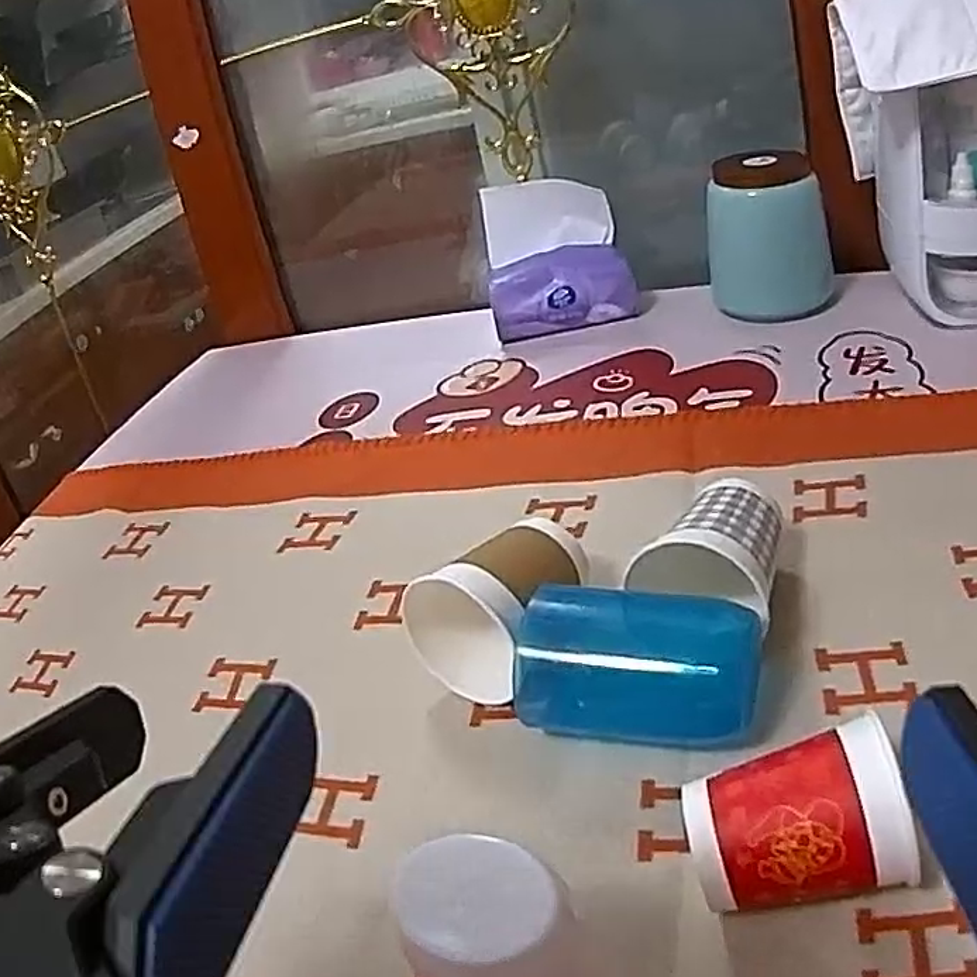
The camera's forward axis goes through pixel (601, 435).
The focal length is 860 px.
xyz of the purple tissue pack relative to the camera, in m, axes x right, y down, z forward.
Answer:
[-0.035, -0.157, 0.778]
